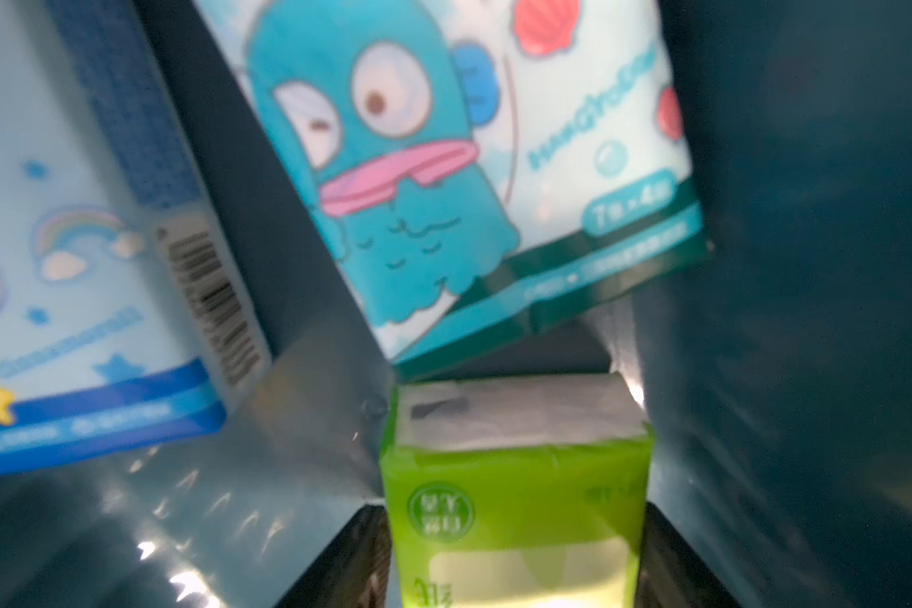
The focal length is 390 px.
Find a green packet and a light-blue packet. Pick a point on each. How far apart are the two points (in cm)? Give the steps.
Green packet: pixel (515, 460), depth ~ 7.1 cm
Light-blue packet: pixel (110, 339), depth ~ 6.0 cm
Gap in the image plane ~ 6.6 cm
Depth gap = 7.1 - 6.0 = 1.1 cm
Total distance = sqrt(gap in the image plane**2 + depth gap**2) = sqrt(6.6**2 + 1.1**2) = 6.7 cm
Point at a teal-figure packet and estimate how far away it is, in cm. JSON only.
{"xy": [441, 47], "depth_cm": 4.9}
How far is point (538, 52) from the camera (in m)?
0.05
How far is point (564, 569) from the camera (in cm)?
7.9
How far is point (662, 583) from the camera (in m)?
0.07
